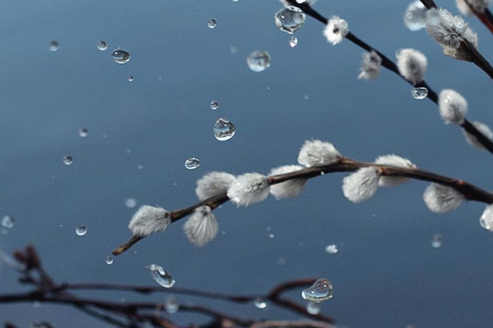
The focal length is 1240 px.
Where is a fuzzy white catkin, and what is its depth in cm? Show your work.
Pixel: (450, 32)
Edge pixels: (428, 11), (475, 47)
Size in pixels = sqrt((475 - 428)^2 + (47 - 11)^2) = 59 px
True size: about 1.7 cm
Depth = focal length * true size / size in pixels = 1240 * 1.7 / 59 = 35.7 cm
